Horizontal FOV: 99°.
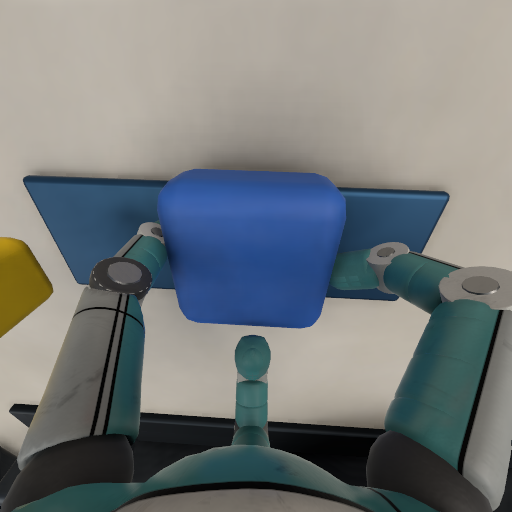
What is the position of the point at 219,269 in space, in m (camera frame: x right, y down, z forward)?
(-0.016, 0.006, 0.096)

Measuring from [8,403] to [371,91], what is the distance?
525mm

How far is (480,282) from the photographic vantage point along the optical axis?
0.060 metres

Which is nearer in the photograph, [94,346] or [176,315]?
[94,346]

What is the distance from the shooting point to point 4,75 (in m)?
0.103

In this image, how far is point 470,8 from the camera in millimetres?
85

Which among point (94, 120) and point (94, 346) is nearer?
point (94, 346)

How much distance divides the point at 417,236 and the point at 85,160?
19.6 centimetres

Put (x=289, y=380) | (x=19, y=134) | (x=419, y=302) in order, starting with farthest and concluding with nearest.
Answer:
(x=289, y=380)
(x=19, y=134)
(x=419, y=302)

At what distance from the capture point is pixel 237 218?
8.3cm

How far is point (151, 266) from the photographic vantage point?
0.279ft

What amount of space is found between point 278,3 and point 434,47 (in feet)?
0.221

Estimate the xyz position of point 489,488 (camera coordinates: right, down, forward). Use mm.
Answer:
(38, 38, 36)

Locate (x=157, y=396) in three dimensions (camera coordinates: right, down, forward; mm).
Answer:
(-122, 173, 269)

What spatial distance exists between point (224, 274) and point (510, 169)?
0.158 meters

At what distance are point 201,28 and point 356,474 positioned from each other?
47.6cm

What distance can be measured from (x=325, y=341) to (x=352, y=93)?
0.593 ft

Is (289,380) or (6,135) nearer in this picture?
(6,135)

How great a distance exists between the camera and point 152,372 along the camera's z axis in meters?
0.239

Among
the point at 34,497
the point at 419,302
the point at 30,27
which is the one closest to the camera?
the point at 34,497

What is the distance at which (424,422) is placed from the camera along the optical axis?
4.2 centimetres

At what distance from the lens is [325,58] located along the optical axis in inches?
3.72

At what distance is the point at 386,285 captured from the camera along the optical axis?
0.287ft
